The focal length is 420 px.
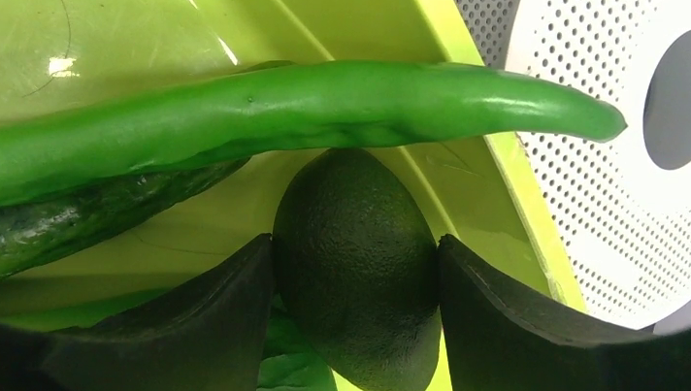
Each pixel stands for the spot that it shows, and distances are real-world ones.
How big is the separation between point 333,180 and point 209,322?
0.056 m

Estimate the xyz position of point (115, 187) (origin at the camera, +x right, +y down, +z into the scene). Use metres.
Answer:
(-0.058, -0.002, 0.107)

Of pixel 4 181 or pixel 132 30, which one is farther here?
pixel 132 30

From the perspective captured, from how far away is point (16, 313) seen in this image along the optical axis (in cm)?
13.3

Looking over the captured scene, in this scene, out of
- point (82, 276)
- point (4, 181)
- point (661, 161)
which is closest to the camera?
point (4, 181)

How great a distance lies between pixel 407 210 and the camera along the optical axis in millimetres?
128

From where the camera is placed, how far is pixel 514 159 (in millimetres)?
107

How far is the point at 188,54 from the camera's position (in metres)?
0.137

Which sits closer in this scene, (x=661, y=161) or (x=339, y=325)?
(x=339, y=325)

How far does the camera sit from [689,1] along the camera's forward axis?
0.472 feet

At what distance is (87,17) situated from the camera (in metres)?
0.124

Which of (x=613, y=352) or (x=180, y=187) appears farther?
(x=180, y=187)

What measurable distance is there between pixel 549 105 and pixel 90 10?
128mm

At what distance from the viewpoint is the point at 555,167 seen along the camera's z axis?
13.6 centimetres

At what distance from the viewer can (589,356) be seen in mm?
47

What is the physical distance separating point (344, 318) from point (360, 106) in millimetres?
65

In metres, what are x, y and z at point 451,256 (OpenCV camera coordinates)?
(0.030, 0.017, 0.120)

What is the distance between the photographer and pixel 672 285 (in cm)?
18.5

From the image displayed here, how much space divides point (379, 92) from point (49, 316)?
0.123 metres

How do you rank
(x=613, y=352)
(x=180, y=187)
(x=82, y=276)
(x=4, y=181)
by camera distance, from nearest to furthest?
(x=613, y=352), (x=4, y=181), (x=180, y=187), (x=82, y=276)

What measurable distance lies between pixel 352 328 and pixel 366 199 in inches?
1.49

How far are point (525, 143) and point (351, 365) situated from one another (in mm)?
87

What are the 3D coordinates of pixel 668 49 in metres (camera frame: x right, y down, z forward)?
(0.119, -0.054, 0.148)
